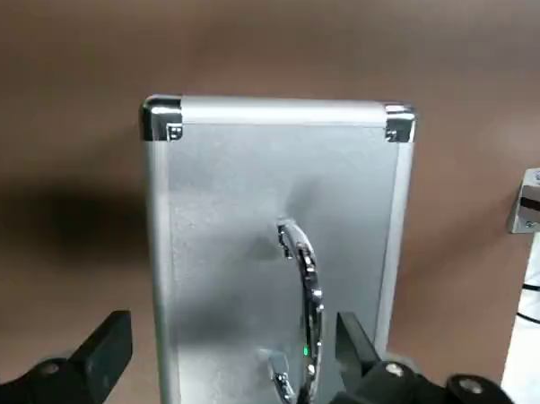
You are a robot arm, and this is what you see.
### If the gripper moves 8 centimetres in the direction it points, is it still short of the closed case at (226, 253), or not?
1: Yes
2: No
2: No

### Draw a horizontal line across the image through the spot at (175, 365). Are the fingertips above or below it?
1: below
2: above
2: above

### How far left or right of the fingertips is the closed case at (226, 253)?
0.9 centimetres left.

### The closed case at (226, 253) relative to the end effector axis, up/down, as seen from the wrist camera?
1.6 centimetres up.

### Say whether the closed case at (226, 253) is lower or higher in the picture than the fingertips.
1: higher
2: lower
1: higher

